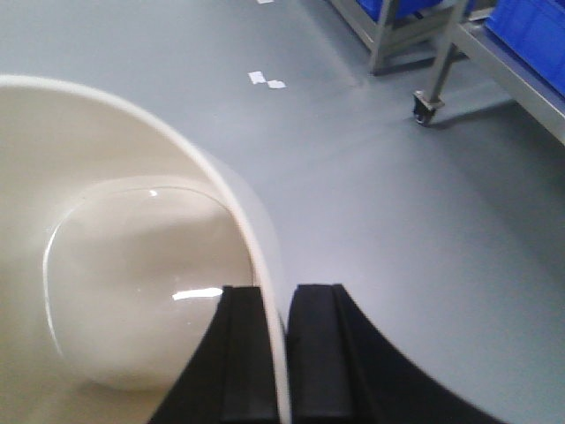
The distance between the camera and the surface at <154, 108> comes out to 1.7 meters.
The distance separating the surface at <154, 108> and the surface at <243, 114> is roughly 0.3 meters.
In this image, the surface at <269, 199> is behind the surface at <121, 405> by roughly 1.1 meters.
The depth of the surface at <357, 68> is 1.8 meters.
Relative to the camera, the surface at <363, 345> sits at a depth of 0.1 meters.
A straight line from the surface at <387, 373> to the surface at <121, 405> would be 0.2 meters long.
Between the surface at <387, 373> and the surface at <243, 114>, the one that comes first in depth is the surface at <387, 373>.
